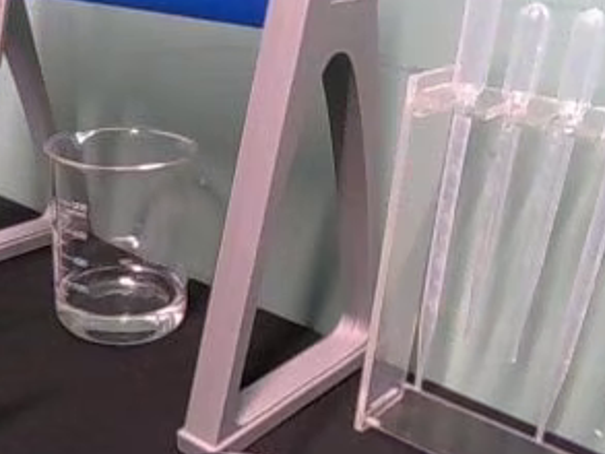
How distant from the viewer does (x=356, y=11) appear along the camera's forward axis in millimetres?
389

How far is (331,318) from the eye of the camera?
53.7cm

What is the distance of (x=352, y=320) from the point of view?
1.654 ft

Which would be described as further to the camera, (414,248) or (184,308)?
(184,308)

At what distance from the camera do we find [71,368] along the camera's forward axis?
0.463 metres

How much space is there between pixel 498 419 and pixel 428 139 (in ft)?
0.557

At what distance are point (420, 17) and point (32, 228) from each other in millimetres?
345

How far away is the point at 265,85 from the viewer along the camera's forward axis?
370 millimetres

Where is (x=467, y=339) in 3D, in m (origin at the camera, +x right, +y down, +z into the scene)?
(0.092, 0.065, 0.474)

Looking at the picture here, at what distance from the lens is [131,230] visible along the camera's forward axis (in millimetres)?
475

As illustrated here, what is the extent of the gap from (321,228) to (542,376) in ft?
0.516

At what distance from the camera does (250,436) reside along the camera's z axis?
0.410 m

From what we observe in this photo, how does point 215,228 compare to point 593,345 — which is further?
point 215,228

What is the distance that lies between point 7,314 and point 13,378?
0.268 feet

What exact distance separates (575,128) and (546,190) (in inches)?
2.64

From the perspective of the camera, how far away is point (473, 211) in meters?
0.437

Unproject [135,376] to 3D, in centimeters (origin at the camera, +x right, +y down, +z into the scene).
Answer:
(-9.8, 8.8, 46.4)

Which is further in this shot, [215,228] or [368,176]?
[215,228]

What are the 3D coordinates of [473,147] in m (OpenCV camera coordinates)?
(0.082, -0.038, 0.423)

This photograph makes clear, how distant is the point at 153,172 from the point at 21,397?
14.7 centimetres

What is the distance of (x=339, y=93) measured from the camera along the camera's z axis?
0.418 meters
